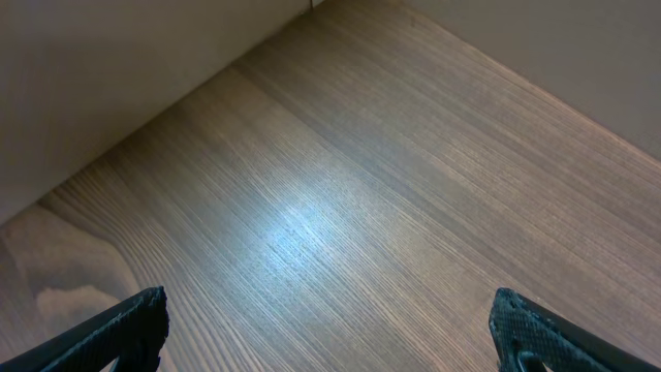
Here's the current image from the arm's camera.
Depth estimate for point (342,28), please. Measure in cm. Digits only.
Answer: 55.1
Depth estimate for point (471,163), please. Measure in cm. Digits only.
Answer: 43.5
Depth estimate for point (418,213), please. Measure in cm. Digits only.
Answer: 40.9
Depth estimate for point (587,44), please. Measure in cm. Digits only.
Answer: 39.8
